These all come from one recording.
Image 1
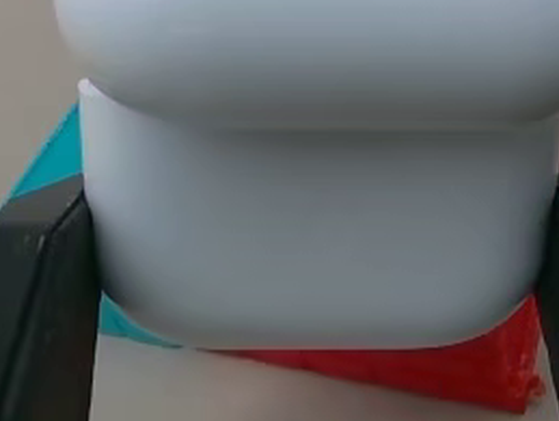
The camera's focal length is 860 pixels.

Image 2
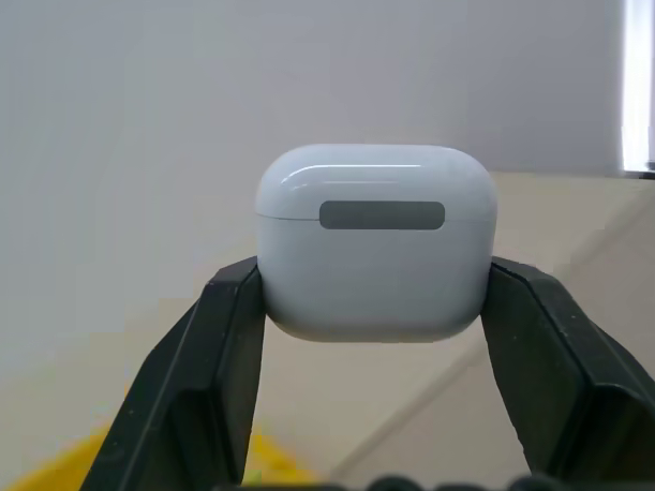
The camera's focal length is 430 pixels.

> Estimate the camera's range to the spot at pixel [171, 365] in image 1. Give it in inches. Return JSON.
{"value_in": 7.1}
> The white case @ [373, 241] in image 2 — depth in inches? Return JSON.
{"value_in": 3.3}
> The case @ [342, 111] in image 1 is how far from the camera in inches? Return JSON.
{"value_in": 2.8}
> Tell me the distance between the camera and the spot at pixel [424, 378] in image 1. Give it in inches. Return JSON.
{"value_in": 6.3}
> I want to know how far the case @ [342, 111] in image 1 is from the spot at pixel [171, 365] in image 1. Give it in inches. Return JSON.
{"value_in": 4.8}
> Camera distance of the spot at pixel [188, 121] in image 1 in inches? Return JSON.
{"value_in": 2.9}
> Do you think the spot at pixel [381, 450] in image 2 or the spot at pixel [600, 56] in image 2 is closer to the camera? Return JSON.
{"value": "spot at pixel [381, 450] in image 2"}
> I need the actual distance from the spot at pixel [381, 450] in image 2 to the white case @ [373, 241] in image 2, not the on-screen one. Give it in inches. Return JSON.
{"value_in": 9.5}
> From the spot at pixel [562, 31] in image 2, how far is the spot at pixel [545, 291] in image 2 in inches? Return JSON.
{"value_in": 37.7}
